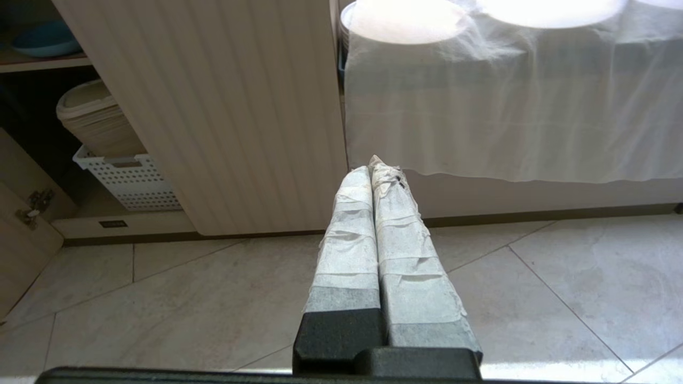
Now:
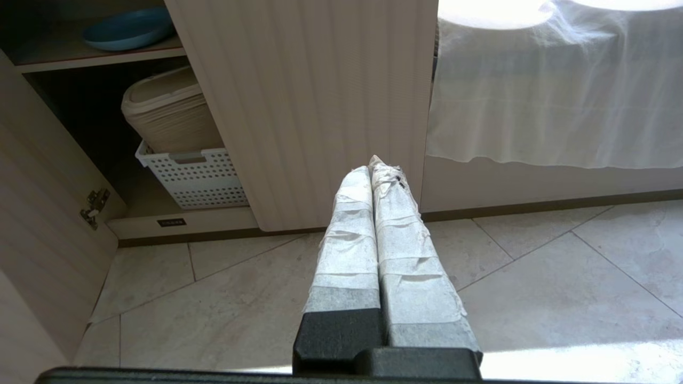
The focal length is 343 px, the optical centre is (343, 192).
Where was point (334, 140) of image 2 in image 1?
[255, 149]
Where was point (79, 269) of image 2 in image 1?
[15, 267]
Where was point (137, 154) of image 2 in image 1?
[75, 158]
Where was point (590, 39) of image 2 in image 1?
[499, 55]
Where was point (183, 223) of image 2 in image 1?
[124, 224]
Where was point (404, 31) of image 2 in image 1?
[303, 45]
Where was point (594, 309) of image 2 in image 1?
[514, 327]
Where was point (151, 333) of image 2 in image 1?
[82, 332]
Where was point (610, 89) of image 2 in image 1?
[526, 105]
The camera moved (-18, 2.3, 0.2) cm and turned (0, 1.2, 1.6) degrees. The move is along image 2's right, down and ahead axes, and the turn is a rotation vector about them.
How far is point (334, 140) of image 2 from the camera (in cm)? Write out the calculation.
In image 1: (255, 149)
Lens distortion: small
Corrected for the turn = (255, 149) rotated by (0, -1.2, -1.6) degrees = (246, 151)
Parallax in x = 246 - 334 = -88 px
Pixels from centre = 246 - 343 = -97 px
Depth = (focal length * move right - pixels from centre * move ahead) / parallax = (343 * (-18) - (-97) * 0.2) / (-88) = (-6174 - (-19.4)) / (-88) = -6154.6 / (-88) = 69.9 cm
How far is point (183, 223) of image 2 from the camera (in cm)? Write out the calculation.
In image 1: (124, 224)
Lens distortion: small
Corrected for the turn = (124, 224) rotated by (0, -1.2, -1.6) degrees = (115, 231)
Parallax in x = 115 - 183 = -68 px
Pixels from centre = 115 - 343 = -228 px
Depth = (focal length * move right - pixels from centre * move ahead) / parallax = (343 * (-18) - (-228) * 0.2) / (-68) = (-6174 - (-45.6)) / (-68) = -6128.4 / (-68) = 90.1 cm
